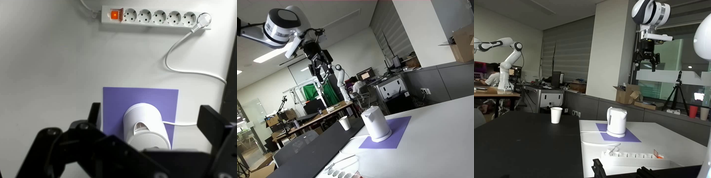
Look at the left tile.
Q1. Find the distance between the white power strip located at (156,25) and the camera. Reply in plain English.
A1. The camera is 532 mm from the white power strip located at (156,25).

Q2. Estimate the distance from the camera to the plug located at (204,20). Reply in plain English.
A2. The depth is 514 mm.

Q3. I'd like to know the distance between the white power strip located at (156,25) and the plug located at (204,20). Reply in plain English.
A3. Straight line: 133 mm.

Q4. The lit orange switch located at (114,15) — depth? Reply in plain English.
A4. The lit orange switch located at (114,15) sits about 532 mm away.

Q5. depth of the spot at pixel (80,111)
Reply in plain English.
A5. Close to 656 mm.

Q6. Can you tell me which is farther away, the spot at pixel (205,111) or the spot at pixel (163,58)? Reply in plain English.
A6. It would be the spot at pixel (163,58).

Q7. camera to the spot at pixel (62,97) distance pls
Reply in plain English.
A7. Around 644 mm.

